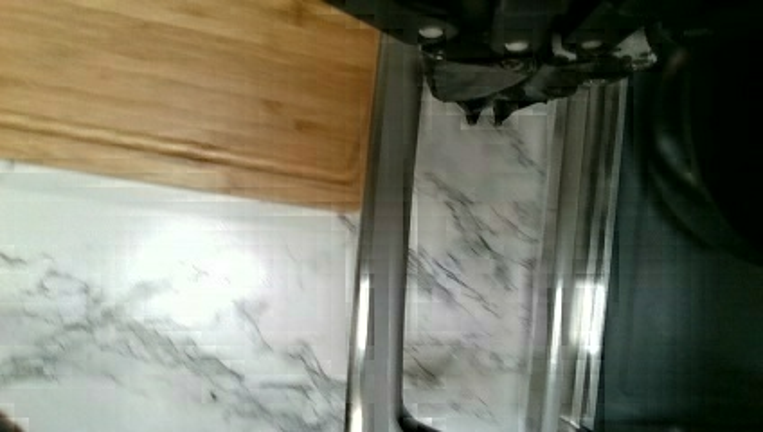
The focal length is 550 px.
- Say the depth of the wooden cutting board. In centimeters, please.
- It's roughly 30.0 cm from the lens.
